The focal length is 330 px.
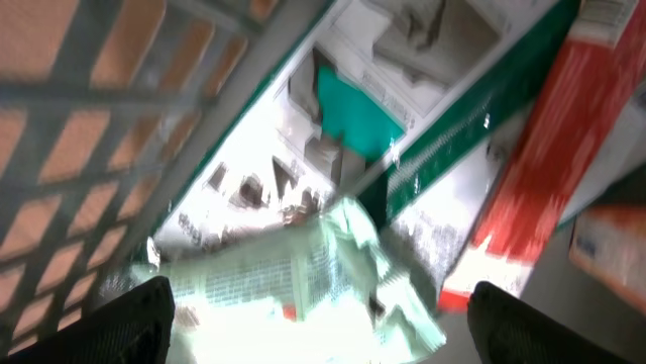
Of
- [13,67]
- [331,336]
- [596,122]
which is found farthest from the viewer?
[331,336]

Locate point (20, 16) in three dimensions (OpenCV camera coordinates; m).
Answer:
(-0.058, -0.031, 0.062)

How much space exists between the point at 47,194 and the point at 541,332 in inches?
5.47

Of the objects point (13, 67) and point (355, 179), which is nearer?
point (13, 67)

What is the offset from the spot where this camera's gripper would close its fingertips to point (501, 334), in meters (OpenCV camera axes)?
(0.044, 0.003, -0.016)

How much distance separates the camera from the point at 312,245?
0.463 ft

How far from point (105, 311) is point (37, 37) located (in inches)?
2.32

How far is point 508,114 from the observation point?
127 mm

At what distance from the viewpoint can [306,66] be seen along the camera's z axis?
13.4cm

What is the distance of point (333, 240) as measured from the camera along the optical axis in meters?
0.140

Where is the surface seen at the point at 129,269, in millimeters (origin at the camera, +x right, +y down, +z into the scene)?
(-108, 48, 179)

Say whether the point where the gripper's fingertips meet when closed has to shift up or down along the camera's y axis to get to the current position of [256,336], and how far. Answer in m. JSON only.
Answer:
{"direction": "down", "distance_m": 0.038}

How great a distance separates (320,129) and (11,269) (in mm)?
125

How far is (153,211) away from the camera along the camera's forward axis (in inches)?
6.44

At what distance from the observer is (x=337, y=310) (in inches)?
5.60

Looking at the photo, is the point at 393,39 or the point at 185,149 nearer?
the point at 393,39

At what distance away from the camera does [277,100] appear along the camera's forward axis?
0.140m

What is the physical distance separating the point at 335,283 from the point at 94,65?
0.112 meters

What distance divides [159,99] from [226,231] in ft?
0.237

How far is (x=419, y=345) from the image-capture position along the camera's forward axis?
14.9cm

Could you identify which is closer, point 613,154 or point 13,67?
point 13,67

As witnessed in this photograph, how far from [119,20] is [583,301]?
202 mm

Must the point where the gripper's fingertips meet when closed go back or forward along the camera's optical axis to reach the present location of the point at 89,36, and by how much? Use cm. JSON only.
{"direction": "back", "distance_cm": 2.0}

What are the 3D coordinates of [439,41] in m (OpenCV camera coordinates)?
(0.043, -0.053, 0.122)

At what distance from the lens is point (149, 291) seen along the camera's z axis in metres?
0.082

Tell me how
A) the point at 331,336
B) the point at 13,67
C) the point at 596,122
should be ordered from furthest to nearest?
the point at 331,336
the point at 596,122
the point at 13,67

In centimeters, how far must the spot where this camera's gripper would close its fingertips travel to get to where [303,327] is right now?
5.9
